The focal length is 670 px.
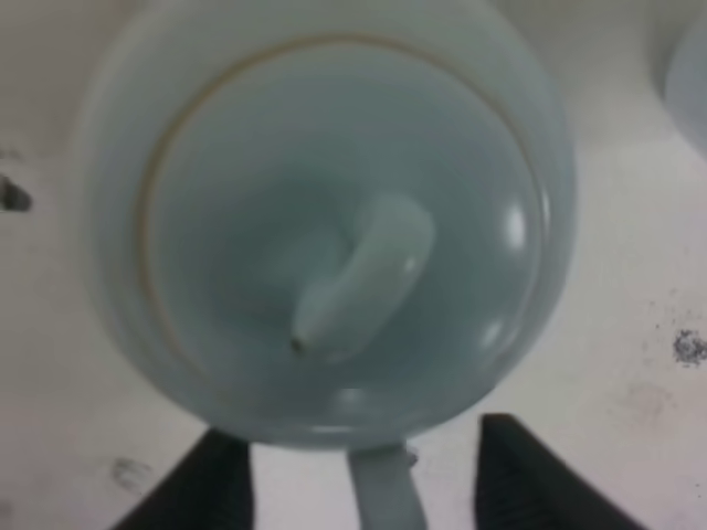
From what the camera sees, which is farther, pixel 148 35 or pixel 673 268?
pixel 673 268

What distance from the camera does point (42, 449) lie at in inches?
6.35

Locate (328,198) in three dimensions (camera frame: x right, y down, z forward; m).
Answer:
(-0.003, -0.008, 0.072)

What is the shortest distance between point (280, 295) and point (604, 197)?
0.11 m

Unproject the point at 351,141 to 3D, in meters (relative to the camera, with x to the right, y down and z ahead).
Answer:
(-0.001, -0.014, 0.072)

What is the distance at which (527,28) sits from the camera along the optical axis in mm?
144

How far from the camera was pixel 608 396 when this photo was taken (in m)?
0.18

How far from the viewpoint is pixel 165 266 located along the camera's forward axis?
0.08m

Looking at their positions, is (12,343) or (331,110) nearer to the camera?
(331,110)

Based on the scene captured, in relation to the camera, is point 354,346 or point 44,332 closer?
point 354,346

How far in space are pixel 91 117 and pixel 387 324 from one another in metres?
0.09

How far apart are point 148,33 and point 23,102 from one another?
29 millimetres

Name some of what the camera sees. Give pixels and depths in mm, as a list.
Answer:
- blue porcelain teapot (333, 221): 72 mm

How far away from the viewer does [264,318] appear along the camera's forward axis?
3.04 inches

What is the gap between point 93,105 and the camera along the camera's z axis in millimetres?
137

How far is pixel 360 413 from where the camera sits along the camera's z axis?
8.5 centimetres

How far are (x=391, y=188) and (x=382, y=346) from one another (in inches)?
0.72

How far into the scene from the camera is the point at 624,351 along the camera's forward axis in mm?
174
